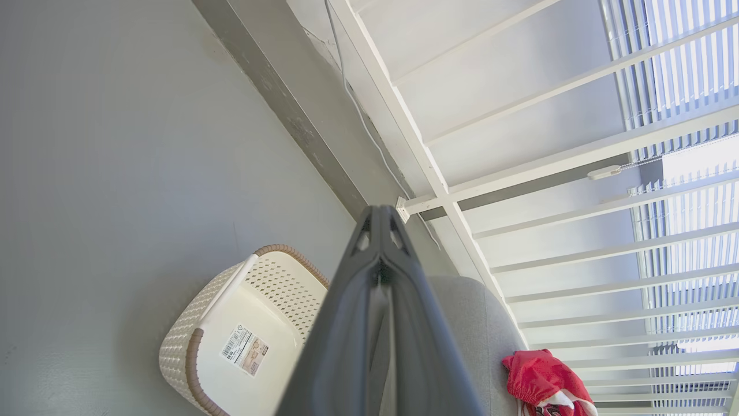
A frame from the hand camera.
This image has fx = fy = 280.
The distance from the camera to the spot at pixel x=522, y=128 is 967 mm.
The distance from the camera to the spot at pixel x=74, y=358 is 312 mm.
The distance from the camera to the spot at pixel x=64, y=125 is 363 mm.
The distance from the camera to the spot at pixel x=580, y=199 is 1012 mm.
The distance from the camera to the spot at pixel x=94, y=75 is 410 mm.
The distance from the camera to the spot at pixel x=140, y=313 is 378 mm.
